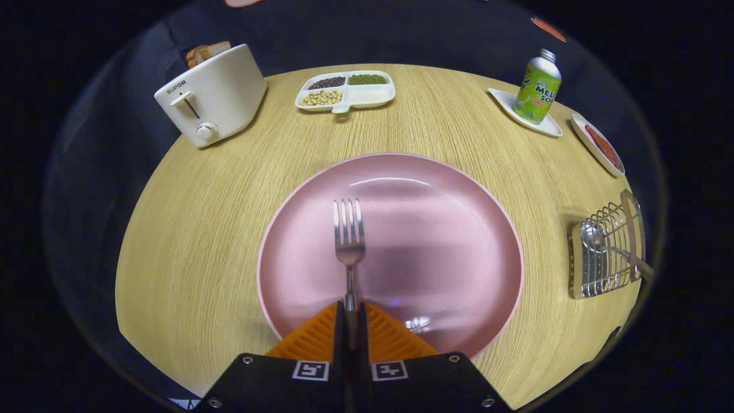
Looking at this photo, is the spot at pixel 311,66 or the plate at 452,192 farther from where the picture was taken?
The spot at pixel 311,66.
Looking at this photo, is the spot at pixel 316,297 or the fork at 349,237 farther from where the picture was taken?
The fork at 349,237.
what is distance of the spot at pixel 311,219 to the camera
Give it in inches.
7.0 in.
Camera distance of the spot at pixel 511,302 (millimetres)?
117 mm.
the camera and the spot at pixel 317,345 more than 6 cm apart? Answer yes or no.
Yes.
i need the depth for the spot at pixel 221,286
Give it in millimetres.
159 mm.
